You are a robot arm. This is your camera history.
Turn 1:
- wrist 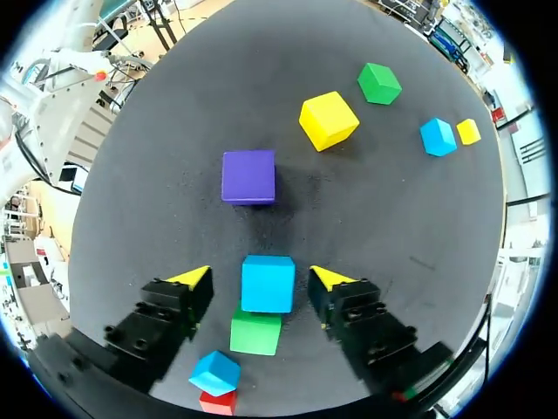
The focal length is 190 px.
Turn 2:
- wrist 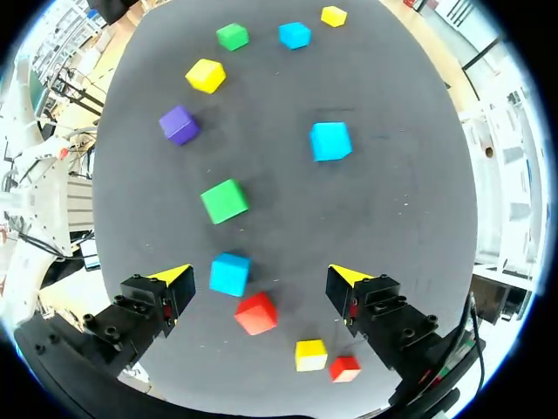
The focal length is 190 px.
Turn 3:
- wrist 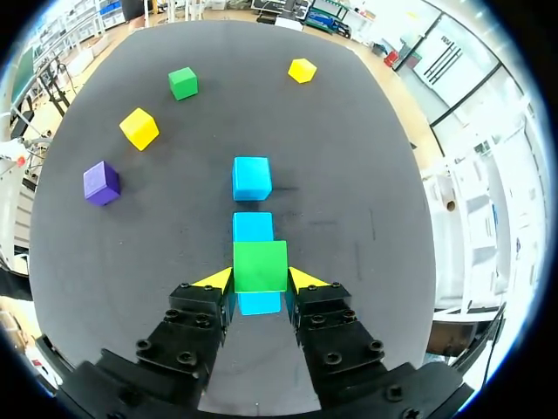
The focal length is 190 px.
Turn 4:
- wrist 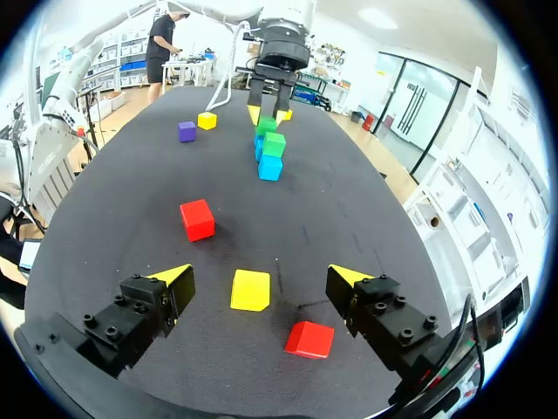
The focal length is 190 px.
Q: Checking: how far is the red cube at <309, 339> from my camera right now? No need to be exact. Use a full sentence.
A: Along the camera's viewing axis, the red cube at <309, 339> is 12 centimetres out.
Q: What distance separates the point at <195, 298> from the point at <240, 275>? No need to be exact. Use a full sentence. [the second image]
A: Measured in 3D, the distance from the point at <195, 298> to the point at <240, 275> is 8 centimetres.
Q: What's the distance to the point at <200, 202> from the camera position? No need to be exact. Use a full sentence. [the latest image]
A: The range from the camera to the point at <200, 202> is 19 centimetres.
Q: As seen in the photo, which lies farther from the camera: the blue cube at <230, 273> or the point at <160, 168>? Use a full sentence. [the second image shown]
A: Of the blue cube at <230, 273> and the point at <160, 168>, the one with the larger depth is the point at <160, 168>.
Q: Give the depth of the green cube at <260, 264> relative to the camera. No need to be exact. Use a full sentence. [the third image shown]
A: The z-distance from the camera to the green cube at <260, 264> is 9 centimetres.
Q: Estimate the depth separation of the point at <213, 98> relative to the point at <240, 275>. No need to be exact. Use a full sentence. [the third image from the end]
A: The range offset of the point at <213, 98> beyond the point at <240, 275> is 4 centimetres.
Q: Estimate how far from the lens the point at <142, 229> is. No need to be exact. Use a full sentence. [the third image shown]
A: The z-distance from the camera to the point at <142, 229> is 14 centimetres.
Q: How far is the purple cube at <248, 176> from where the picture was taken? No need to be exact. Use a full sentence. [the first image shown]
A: The camera is separated from the purple cube at <248, 176> by 10 centimetres.
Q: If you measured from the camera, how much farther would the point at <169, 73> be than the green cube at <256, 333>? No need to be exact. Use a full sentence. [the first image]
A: The difference in camera distance, the point at <169, 73> minus the green cube at <256, 333>, is 6 centimetres.
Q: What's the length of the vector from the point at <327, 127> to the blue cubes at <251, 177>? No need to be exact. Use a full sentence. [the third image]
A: Between the point at <327, 127> and the blue cubes at <251, 177>, the distance is 15 centimetres.
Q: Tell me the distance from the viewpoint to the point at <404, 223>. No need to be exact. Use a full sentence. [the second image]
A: The photo places the point at <404, 223> at a depth of 18 centimetres.
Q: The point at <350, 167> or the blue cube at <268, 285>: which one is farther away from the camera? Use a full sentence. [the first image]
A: Of the point at <350, 167> and the blue cube at <268, 285>, the one farther from the camera is the point at <350, 167>.
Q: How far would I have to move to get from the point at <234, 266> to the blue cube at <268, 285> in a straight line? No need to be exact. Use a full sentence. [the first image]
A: The direct distance between the point at <234, 266> and the blue cube at <268, 285> works out to 4 centimetres.
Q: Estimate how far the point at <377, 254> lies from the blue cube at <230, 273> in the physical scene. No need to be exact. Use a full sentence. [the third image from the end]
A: distance from the blue cube at <230, 273> to the point at <377, 254> is roughly 16 centimetres
